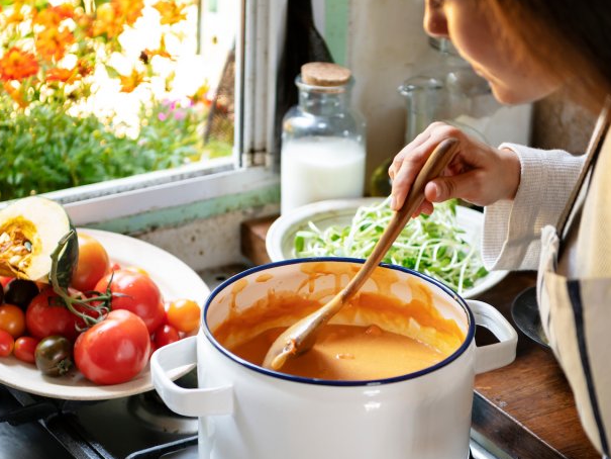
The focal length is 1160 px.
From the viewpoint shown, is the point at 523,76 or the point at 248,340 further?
the point at 248,340

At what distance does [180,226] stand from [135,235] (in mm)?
60

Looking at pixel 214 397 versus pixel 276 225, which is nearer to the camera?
pixel 214 397

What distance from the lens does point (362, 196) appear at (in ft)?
5.04

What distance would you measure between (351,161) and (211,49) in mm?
269

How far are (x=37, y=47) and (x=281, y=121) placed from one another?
32cm

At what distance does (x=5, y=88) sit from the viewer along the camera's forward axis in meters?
1.43

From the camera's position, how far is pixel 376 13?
1512 millimetres

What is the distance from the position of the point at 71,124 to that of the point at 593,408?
2.98 feet

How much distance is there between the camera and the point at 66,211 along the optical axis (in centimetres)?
129

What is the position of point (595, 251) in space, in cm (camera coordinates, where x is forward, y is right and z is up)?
(77, 19, -1)

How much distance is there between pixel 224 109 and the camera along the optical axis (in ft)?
5.09

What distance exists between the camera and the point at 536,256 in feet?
3.60

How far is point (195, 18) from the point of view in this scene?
1596 mm

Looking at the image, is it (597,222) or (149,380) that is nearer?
(597,222)

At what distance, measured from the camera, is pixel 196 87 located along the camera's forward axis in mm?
1579

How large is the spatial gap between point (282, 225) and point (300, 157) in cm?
9

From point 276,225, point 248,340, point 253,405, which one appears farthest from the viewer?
point 276,225

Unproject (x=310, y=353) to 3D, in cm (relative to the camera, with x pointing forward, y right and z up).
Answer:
(101, 0, -11)

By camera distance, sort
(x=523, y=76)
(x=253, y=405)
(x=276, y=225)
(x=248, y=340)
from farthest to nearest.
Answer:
(x=276, y=225) > (x=248, y=340) > (x=253, y=405) > (x=523, y=76)

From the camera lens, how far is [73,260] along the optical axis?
1212 mm

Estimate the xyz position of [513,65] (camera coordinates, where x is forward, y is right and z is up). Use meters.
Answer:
(0.72, 0.13, 0.10)

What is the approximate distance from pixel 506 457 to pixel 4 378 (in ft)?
1.66
